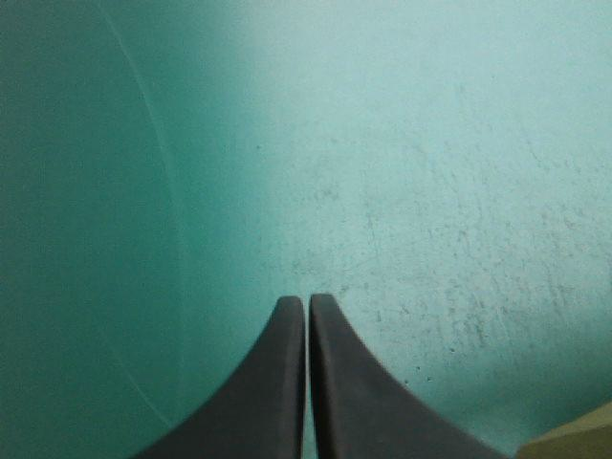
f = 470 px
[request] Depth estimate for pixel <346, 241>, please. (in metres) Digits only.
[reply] 0.377
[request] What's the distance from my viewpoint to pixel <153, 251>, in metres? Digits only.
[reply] 0.365
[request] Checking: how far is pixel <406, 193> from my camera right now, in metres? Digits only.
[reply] 0.393
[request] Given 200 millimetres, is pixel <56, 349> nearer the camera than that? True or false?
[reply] false
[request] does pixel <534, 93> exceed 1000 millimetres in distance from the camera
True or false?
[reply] false
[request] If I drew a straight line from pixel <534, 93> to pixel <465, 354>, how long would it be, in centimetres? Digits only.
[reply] 24.4
